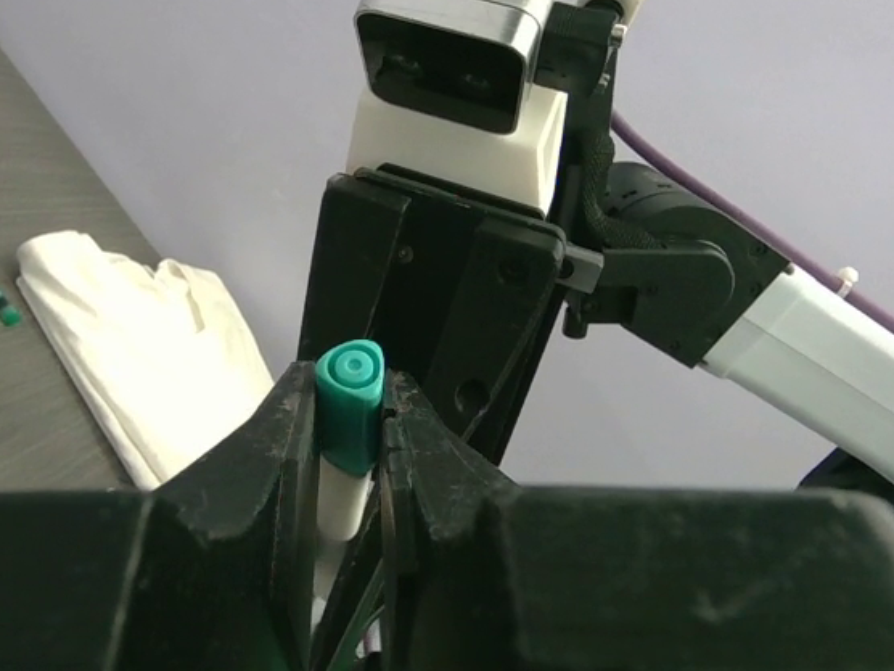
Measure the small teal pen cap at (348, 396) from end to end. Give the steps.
Real span: about 2.4 cm
Edge pixels: (343, 471), (352, 341)
Span in the image = sqrt((352 - 343)^2 + (471 - 341)^2) = 130 px
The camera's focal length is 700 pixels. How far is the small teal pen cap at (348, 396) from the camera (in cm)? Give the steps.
Distance from the camera = focal length * real span / span in the image = 700 * 2.4 / 130 = 12.9 cm
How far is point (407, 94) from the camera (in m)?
0.184
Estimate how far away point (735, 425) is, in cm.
65.0
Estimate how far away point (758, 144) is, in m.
0.602
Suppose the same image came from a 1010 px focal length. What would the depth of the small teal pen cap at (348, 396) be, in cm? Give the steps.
Distance from the camera = focal length * real span / span in the image = 1010 * 2.4 / 130 = 18.6 cm
